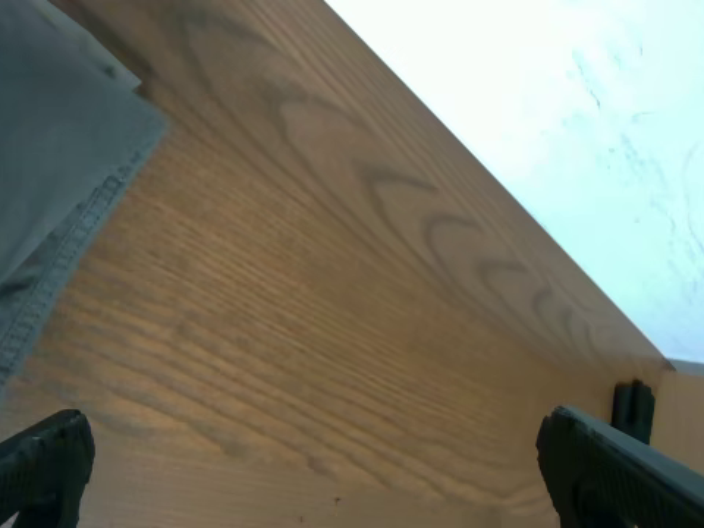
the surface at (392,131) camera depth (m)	0.443
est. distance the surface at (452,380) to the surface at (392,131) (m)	0.267
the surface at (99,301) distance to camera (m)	0.272
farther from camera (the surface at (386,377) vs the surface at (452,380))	surface at (452,380)
